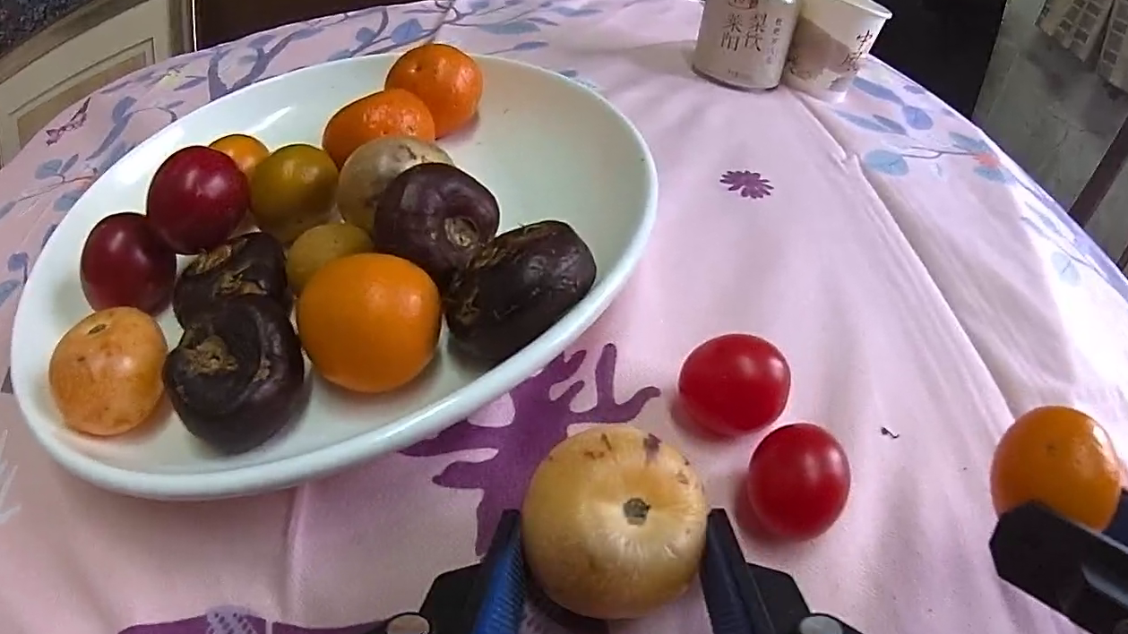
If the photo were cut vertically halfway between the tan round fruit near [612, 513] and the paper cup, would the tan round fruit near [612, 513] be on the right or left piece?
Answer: left
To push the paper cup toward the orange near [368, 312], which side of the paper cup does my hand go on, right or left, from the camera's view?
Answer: right
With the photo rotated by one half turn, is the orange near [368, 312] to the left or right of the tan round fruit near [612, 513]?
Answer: right
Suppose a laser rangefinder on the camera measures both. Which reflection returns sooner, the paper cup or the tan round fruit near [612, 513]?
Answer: the tan round fruit
